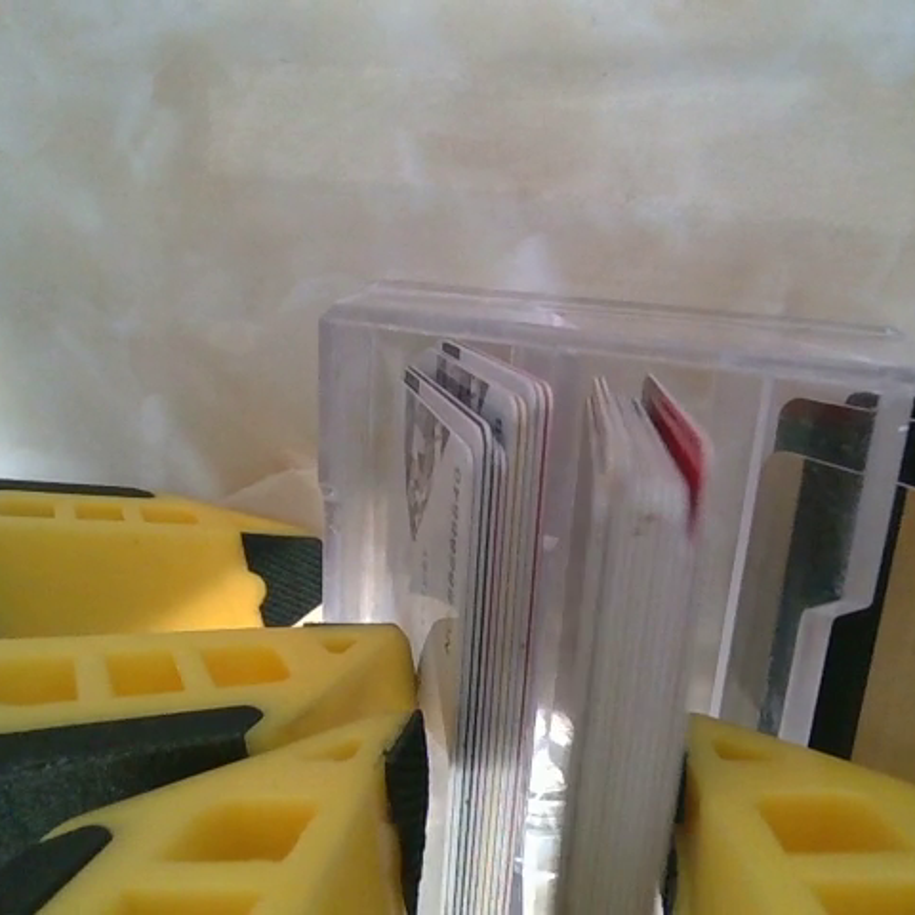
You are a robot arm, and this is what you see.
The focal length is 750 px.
Measure the gap from the fingertips to the credit cards @ (x=496, y=572). Use a full sentence. -> The distance from the fingertips to the credit cards @ (x=496, y=572) is 23 millimetres.
